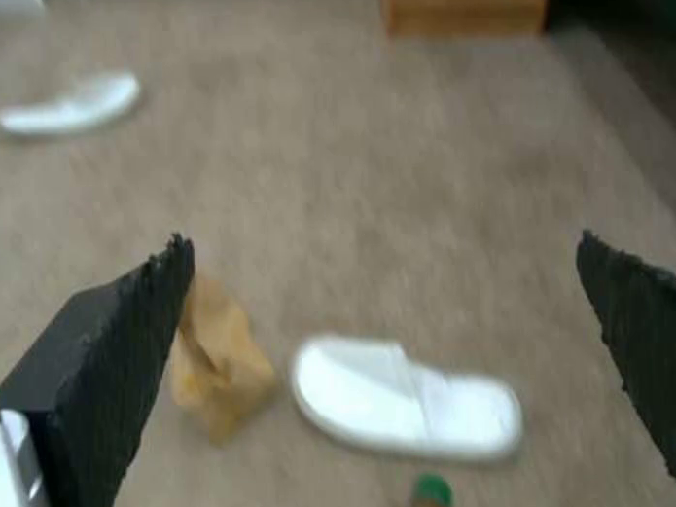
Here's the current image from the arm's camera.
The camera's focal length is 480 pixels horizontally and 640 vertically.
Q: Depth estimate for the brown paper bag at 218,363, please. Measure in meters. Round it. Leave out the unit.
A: 0.57
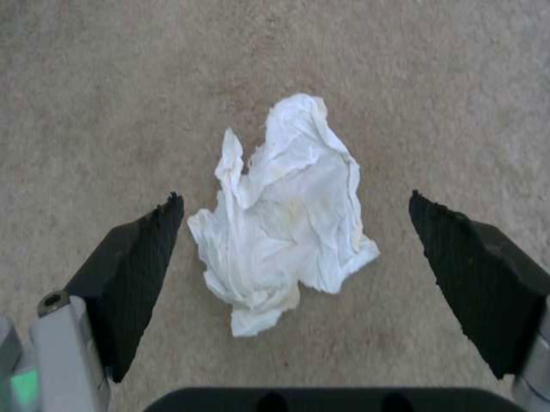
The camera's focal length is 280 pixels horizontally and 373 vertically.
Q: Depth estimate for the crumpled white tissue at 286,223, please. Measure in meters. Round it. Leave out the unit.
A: 0.17
